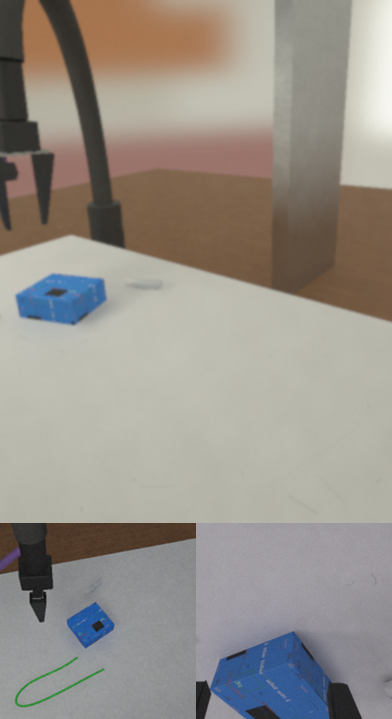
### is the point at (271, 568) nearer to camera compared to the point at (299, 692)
yes

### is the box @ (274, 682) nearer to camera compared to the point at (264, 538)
no

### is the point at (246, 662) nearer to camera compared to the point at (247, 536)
no

